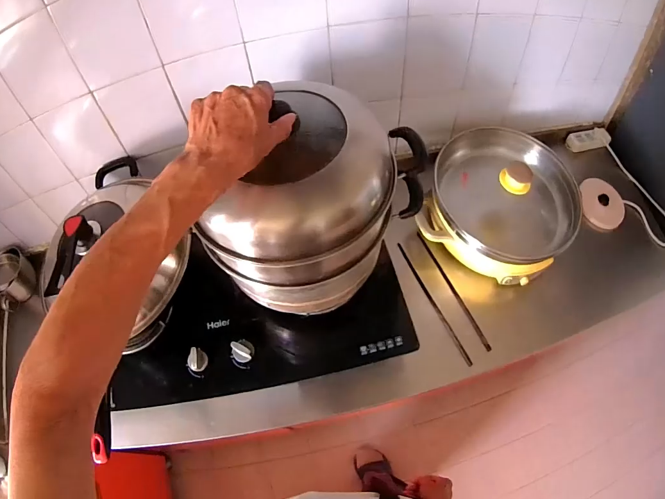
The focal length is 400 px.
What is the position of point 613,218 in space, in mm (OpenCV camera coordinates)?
(754, -80, 860)

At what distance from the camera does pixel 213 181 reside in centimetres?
33.6

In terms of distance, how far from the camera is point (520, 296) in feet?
2.75

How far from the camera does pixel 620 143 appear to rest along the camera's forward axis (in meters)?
0.99

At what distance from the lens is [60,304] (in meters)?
0.25

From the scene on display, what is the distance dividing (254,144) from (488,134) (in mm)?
611

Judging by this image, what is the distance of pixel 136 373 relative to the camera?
2.077ft

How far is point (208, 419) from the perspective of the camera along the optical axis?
79.5 cm

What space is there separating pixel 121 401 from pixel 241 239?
16.66 inches

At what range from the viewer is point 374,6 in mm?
595

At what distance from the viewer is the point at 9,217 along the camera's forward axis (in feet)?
2.38

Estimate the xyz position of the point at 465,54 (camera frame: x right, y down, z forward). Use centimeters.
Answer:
(28.1, -41.1, 72.8)

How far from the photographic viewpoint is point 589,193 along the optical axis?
90.6 cm

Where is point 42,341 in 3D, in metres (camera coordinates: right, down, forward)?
(-0.223, 0.072, 0.237)
